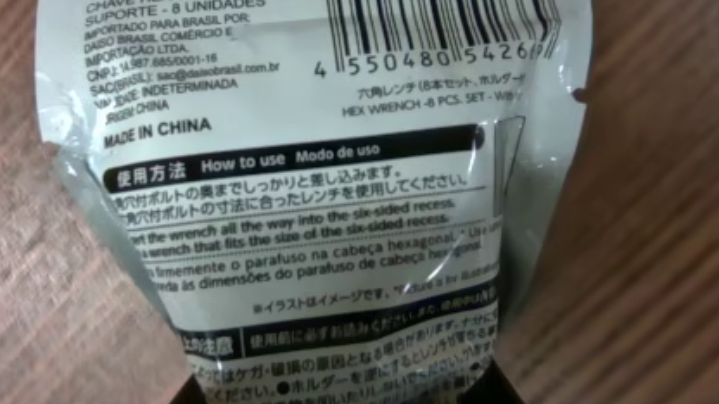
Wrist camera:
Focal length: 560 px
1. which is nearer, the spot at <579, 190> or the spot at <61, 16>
the spot at <61, 16>
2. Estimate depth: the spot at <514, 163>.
approx. 7.3 cm
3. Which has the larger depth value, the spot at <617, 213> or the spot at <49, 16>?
the spot at <617, 213>
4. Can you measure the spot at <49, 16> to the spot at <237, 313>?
approx. 4.5 cm
